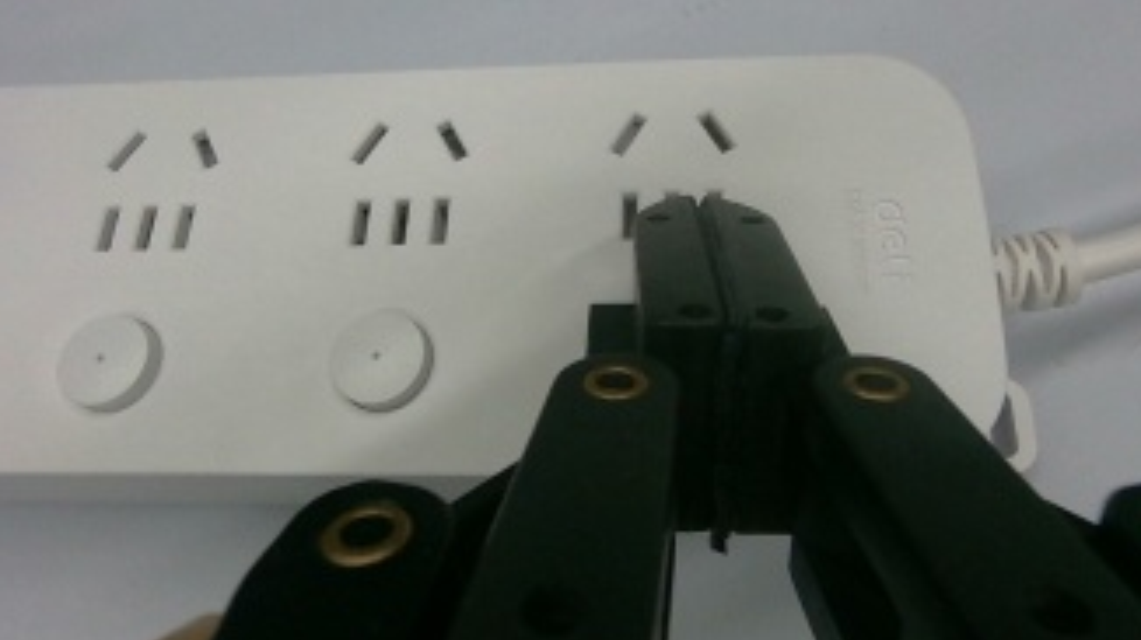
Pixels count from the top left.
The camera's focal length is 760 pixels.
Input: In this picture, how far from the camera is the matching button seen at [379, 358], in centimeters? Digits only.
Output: 10.9
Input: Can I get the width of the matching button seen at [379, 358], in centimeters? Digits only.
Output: 1.4
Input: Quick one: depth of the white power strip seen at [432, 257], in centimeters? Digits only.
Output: 11.6
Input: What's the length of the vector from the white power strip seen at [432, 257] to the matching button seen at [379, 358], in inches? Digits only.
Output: 0.7
